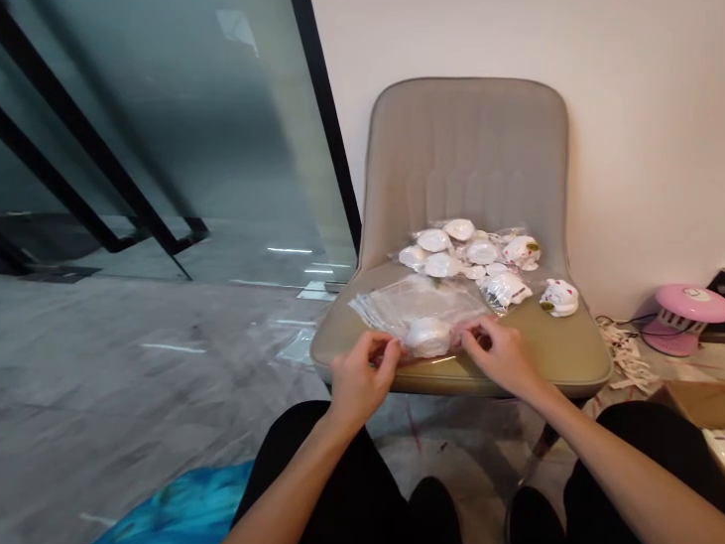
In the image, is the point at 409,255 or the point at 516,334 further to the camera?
the point at 409,255

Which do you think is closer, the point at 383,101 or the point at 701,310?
the point at 383,101

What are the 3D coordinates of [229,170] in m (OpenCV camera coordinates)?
(-0.575, -0.619, 1.547)

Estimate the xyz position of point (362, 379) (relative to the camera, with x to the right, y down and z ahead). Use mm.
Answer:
(7, 160, 402)

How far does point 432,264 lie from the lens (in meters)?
0.61

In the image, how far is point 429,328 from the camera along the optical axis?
1.548 ft

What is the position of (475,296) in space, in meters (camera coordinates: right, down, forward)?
(0.215, 0.064, 0.585)

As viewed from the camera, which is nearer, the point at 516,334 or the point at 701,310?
the point at 516,334

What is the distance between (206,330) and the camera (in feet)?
4.34

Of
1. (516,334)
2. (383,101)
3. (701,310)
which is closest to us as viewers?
(516,334)

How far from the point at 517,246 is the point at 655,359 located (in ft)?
2.56

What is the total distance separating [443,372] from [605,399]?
64.8cm

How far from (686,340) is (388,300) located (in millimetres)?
956

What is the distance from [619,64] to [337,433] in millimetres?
1157

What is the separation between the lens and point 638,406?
0.38m

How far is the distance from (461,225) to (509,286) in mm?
204

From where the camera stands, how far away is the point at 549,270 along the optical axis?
0.59m

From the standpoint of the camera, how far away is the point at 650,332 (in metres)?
0.87

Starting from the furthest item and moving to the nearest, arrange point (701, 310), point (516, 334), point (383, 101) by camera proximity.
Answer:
1. point (701, 310)
2. point (383, 101)
3. point (516, 334)

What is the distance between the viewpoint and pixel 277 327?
1274 mm

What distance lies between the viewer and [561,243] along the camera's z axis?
22.36 inches

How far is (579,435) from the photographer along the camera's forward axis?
1.032 ft

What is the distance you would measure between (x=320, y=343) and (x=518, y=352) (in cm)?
31.3
